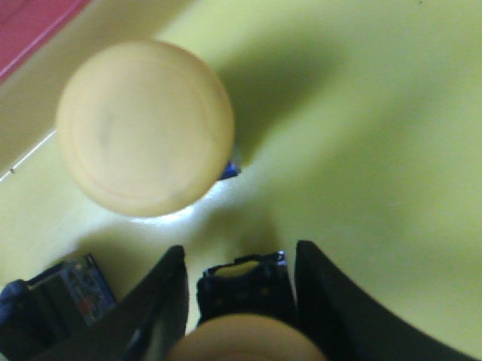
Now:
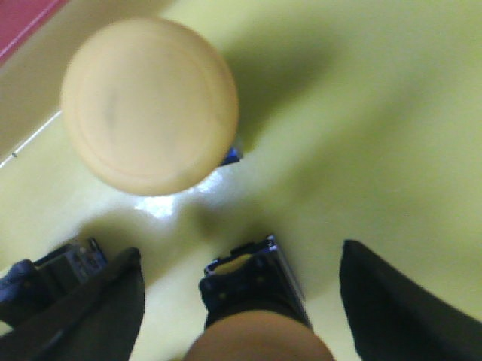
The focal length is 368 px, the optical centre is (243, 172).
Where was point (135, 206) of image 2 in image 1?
[133, 221]
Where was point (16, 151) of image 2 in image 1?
[14, 167]
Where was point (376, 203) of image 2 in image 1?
[379, 217]
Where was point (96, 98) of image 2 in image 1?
[87, 118]
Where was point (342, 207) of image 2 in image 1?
[344, 221]
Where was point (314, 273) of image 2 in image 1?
hidden
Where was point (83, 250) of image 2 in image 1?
[79, 267]
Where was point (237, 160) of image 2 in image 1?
[236, 174]
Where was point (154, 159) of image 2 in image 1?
[148, 179]
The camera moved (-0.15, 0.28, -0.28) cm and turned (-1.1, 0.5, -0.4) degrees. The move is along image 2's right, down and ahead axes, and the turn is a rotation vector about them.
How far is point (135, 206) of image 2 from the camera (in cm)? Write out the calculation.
Same point in image 1: (133, 221)
Lens distortion: small
Without the rotation = (133, 221) rotated by (1.1, -0.5, 0.4) degrees = (129, 213)
Shift in y = 213 - 206 = 7 px, too small to triangulate
Depth: about 15.9 cm
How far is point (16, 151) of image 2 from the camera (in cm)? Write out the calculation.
Same point in image 1: (14, 167)
Lens distortion: small
Without the rotation = (14, 167) rotated by (1.1, -0.5, 0.4) degrees = (9, 158)
Shift in x = 9 - 16 = -7 px, too small to triangulate
Depth: about 16.2 cm
